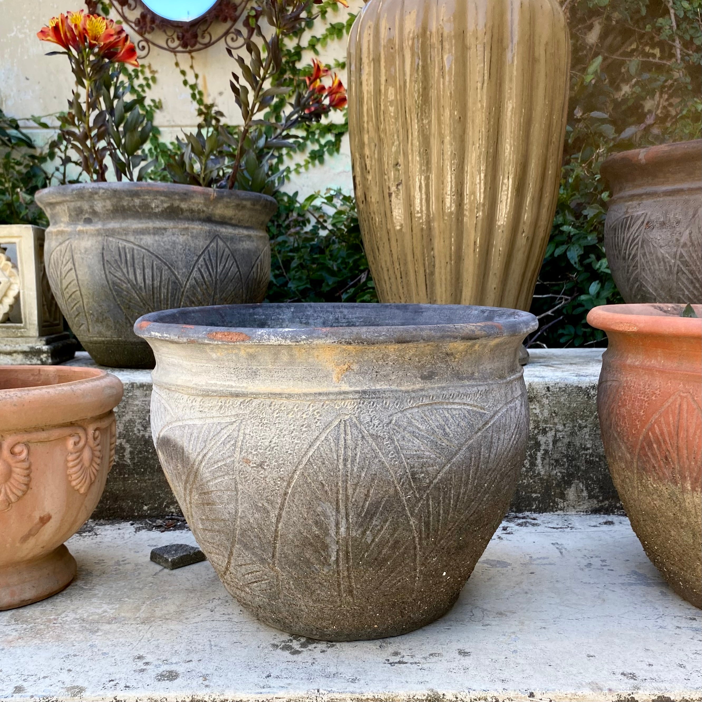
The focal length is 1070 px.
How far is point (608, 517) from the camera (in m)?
1.73
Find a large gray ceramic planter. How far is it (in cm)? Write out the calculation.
Location: (340, 453)
Edge pixels: (151, 419), (514, 484)
Span in the image = sqrt((514 - 151)**2 + (484 - 419)**2) = 369 px
True span ~ 42.6 cm
Depth = focal length * true span / span in the image = 1070 * 42.6 / 369 = 123.5 cm
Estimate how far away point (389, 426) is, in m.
1.21
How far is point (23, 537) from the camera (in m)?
1.38
